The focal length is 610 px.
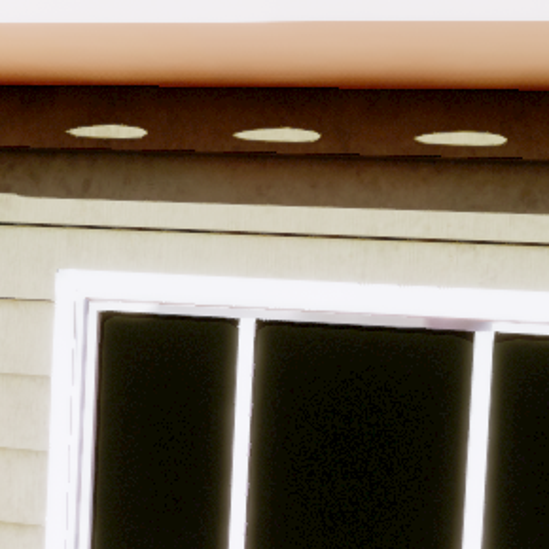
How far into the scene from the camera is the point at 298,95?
1.92m

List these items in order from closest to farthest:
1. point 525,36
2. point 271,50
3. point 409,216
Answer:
point 525,36
point 271,50
point 409,216

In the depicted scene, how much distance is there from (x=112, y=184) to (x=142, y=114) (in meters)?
0.25

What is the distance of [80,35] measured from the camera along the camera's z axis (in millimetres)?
1530

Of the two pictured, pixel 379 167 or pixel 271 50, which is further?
pixel 379 167

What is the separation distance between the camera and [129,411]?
6.54 feet

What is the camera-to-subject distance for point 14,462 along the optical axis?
1.96 meters

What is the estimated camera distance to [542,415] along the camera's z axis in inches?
75.8

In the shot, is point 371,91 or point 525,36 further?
point 371,91

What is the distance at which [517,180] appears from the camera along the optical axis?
1.88 meters

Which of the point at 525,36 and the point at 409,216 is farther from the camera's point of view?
the point at 409,216

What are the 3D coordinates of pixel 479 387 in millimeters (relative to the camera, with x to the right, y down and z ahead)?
(628, 352, 1911)

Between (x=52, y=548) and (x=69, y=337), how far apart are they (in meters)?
0.70

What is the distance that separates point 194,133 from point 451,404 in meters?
1.18

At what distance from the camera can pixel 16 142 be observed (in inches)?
77.0

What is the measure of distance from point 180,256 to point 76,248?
349 mm

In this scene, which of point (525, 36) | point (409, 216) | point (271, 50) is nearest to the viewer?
point (525, 36)

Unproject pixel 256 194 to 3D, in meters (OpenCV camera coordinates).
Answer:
(-0.06, -0.25, 1.92)

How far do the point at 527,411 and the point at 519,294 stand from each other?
37 centimetres

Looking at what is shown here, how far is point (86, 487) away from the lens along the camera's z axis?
1.97 m

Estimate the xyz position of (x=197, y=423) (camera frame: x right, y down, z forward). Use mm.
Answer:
(-259, 495, 1981)

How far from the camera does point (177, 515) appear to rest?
1983 millimetres

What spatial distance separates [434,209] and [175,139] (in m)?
0.84
